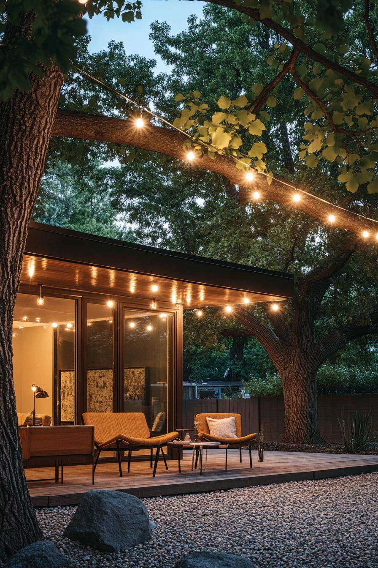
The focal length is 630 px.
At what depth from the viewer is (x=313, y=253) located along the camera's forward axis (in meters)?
12.6

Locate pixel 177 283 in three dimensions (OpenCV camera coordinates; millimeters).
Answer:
(-151, -3, 8531)

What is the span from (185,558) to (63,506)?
2.75 metres

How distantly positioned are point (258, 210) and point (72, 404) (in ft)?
19.4

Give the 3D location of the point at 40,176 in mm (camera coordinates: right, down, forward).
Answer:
(-920, -666, 3922)

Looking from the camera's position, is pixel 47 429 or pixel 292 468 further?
pixel 292 468

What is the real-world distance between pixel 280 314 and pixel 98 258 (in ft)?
21.4

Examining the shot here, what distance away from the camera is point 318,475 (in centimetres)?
802

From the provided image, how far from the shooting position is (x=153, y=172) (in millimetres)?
16234

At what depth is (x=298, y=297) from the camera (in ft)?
40.8

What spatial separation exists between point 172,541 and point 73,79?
773 cm

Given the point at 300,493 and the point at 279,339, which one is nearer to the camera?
the point at 300,493

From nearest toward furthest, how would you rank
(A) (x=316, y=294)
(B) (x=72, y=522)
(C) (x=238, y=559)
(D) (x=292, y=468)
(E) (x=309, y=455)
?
1. (C) (x=238, y=559)
2. (B) (x=72, y=522)
3. (D) (x=292, y=468)
4. (E) (x=309, y=455)
5. (A) (x=316, y=294)

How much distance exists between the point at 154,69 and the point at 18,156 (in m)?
12.9

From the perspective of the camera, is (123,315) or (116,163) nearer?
(123,315)

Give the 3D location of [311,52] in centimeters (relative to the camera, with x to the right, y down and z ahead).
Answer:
(71, -135, 368)

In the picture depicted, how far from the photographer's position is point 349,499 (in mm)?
6492

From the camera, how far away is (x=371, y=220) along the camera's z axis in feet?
24.1

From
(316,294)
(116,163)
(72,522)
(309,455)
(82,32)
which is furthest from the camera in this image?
(116,163)

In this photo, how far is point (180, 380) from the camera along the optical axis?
32.4ft

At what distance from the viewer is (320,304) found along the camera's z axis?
44.7ft

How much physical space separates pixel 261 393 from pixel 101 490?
40.9 ft

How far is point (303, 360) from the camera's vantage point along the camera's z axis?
13273 mm
